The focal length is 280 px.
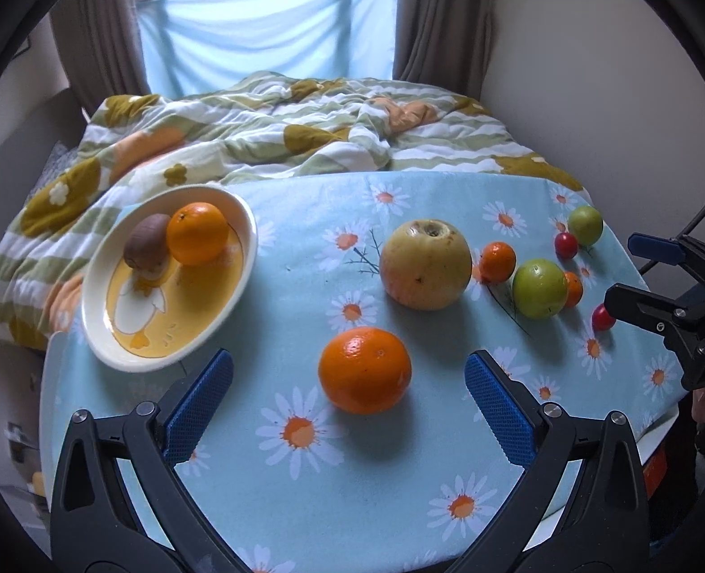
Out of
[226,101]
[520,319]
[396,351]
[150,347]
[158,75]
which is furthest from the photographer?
[158,75]

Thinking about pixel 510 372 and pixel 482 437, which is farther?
pixel 510 372

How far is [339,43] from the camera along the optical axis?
3.220 feet

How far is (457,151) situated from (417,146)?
4.57 inches

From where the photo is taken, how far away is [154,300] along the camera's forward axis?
0.207 m

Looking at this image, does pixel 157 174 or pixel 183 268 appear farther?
pixel 157 174

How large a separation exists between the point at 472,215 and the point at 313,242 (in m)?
0.179

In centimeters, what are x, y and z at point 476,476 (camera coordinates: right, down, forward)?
(9.0, 13.9, 15.1)

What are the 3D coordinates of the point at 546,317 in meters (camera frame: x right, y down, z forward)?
(0.174, 0.030, 0.203)

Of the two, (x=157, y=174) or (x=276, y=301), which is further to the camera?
(x=157, y=174)

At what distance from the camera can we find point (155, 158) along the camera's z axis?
22.27 inches

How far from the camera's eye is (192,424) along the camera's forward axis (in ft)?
0.233

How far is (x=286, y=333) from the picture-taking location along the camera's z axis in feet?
0.684

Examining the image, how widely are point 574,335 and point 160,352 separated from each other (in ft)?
1.250

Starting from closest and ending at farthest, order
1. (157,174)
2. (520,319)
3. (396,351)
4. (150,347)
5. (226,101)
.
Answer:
(396,351) < (150,347) < (520,319) < (157,174) < (226,101)

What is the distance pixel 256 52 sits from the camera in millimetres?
934

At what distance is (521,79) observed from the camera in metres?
0.727

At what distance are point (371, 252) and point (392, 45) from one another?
1439 mm

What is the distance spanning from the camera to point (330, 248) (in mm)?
253

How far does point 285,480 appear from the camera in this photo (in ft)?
0.494

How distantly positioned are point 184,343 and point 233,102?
33.72 inches

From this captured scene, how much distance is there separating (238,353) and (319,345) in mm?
64

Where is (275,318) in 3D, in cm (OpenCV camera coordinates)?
(-6.1, 2.6, 21.4)
